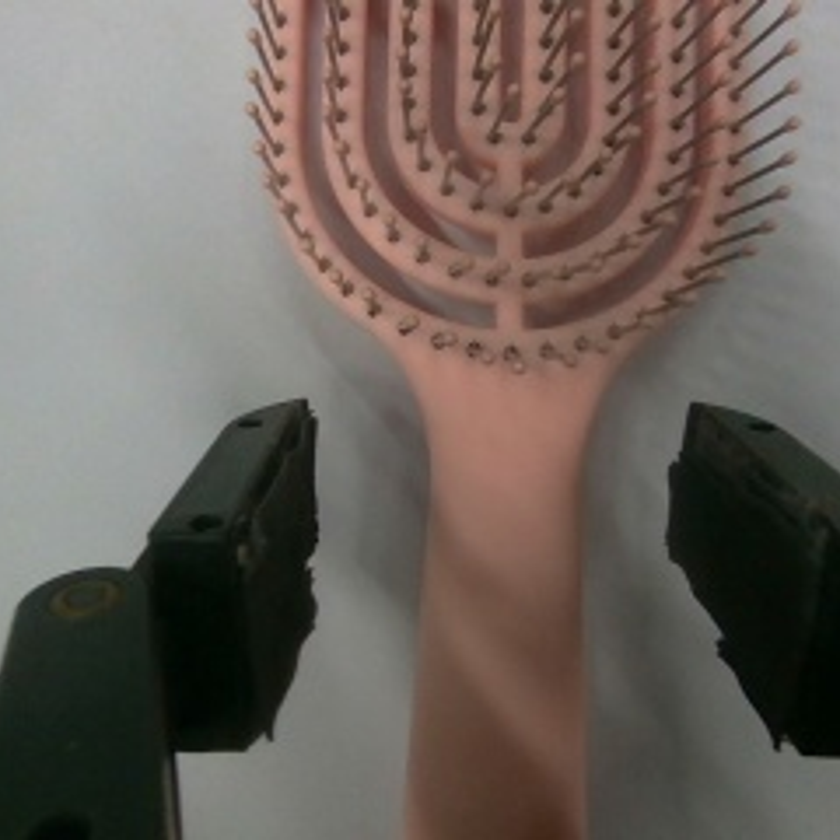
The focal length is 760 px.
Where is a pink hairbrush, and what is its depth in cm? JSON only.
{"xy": [519, 155], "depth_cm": 10.4}
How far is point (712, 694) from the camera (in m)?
0.123
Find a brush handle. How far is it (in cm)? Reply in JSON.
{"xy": [498, 673], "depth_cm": 10.0}
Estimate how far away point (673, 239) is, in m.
0.105
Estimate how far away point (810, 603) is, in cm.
6.8
